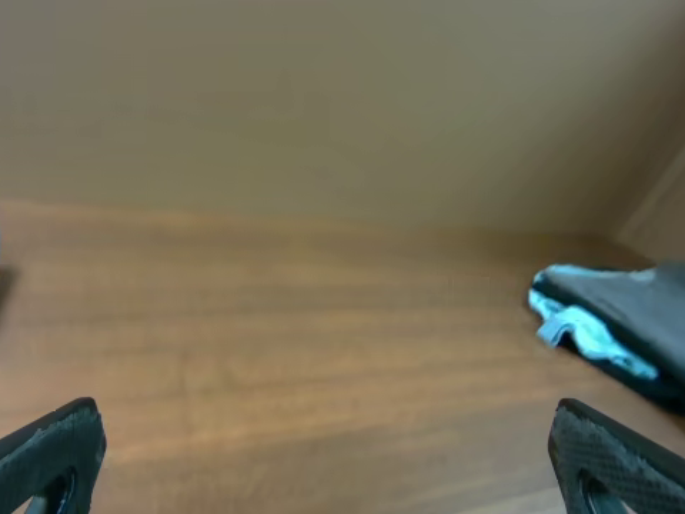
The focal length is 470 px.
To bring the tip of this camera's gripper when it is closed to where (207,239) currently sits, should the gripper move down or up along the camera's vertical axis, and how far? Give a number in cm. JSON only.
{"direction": "up", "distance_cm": 5.5}

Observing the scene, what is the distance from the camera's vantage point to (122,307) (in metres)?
0.405

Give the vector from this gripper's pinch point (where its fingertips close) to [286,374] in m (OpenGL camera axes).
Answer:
(-0.044, -0.064, -0.288)

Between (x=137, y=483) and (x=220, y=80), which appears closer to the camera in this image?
(x=137, y=483)

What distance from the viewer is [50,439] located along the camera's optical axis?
0.076 metres

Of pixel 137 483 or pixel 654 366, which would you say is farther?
pixel 654 366

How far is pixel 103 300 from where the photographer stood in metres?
0.407

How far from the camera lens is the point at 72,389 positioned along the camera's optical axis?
0.315 meters

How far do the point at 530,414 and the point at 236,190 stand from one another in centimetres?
44.0

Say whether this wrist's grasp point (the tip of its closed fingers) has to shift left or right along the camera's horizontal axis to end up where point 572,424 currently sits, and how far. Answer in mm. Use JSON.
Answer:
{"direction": "right", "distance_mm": 47}

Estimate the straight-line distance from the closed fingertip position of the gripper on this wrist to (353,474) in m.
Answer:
0.247

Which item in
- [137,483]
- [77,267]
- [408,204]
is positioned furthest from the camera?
[408,204]

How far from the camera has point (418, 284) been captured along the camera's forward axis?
0.588 m

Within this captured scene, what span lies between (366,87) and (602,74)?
432mm

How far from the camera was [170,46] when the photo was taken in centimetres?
50.3

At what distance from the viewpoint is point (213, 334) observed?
0.404 m

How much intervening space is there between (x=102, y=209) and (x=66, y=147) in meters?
0.079

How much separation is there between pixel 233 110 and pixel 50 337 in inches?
13.25

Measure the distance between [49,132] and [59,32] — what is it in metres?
0.106

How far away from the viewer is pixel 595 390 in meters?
0.482

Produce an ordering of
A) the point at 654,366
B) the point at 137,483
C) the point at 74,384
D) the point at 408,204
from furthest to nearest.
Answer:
1. the point at 408,204
2. the point at 654,366
3. the point at 74,384
4. the point at 137,483

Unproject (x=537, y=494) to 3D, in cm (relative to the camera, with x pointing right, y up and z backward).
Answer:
(14.3, -17.5, -34.0)

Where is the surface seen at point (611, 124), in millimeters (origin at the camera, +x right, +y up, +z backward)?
(482, 237, -837)

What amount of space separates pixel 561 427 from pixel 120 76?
0.549 m

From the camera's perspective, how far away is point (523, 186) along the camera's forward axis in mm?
834

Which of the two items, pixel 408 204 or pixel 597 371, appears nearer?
pixel 597 371

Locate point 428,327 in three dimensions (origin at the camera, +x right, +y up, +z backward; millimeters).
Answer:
(94, -77, -507)
